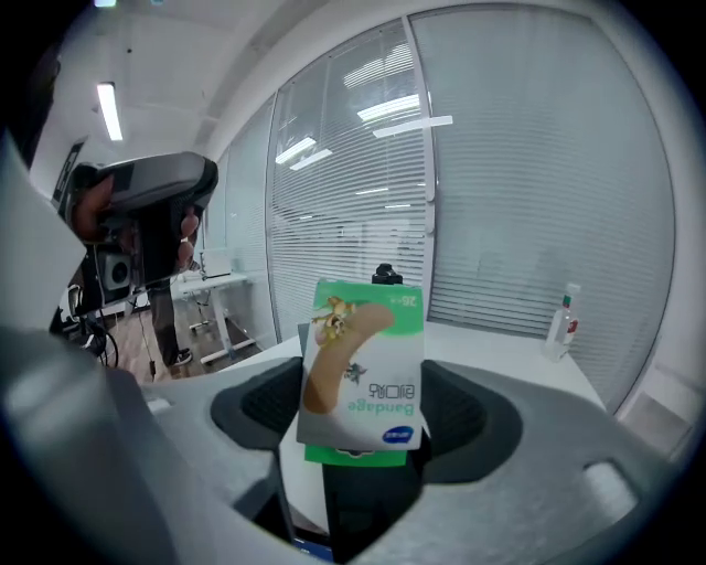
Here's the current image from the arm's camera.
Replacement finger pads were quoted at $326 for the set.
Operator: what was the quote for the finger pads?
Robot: $326
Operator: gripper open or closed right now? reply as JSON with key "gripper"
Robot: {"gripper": "closed"}
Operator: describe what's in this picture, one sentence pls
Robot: A gripper holds an upside-down green and white bandage box over a white table, in an office with glass partitions and blinds.
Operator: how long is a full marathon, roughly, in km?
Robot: About 42 km
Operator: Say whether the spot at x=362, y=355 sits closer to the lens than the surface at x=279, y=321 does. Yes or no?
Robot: yes
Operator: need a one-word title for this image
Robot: Bandage
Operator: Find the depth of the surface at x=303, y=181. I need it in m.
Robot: 0.82
